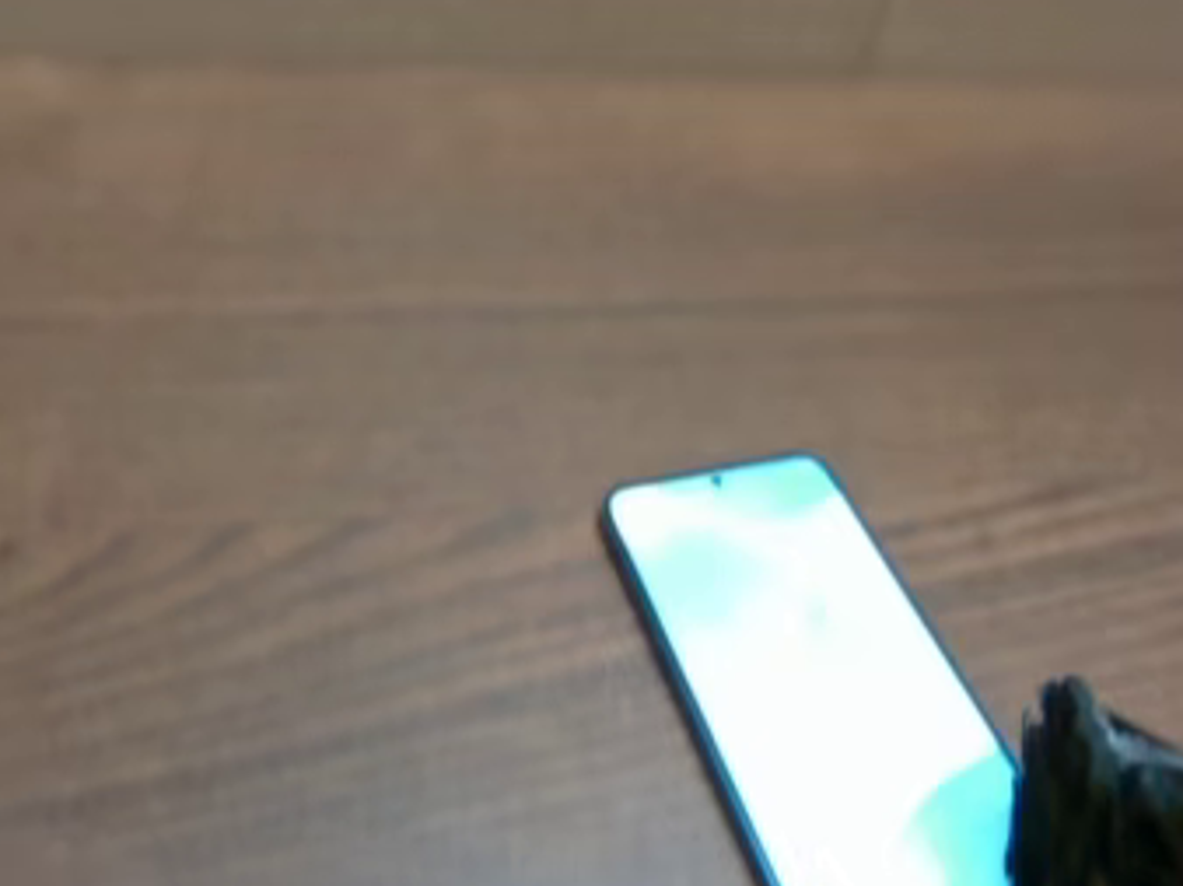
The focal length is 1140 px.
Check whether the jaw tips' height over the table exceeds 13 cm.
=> Yes.
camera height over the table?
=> 26.9 cm.
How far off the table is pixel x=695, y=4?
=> 2.9 cm.
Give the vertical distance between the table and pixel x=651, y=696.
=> 0.0 cm.
